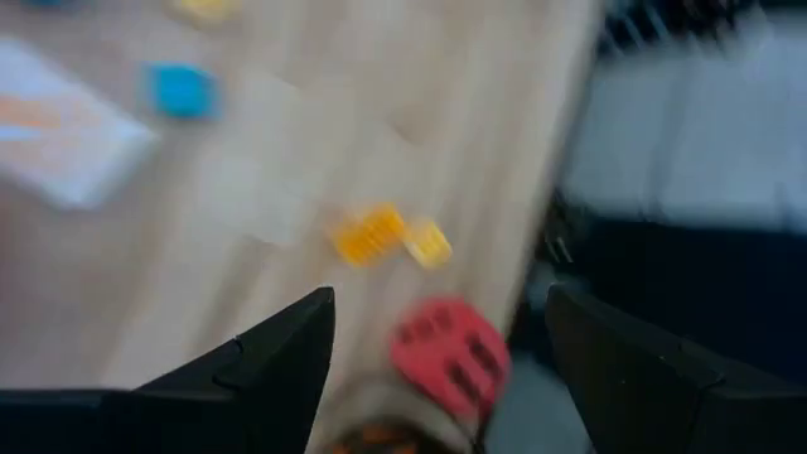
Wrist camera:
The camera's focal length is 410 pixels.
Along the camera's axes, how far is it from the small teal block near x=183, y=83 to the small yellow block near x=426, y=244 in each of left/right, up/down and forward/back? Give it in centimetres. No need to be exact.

17 centimeters right, 11 centimeters down and 11 centimeters forward

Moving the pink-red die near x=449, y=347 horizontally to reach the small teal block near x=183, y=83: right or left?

Left

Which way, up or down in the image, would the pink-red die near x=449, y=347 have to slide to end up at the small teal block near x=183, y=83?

Up

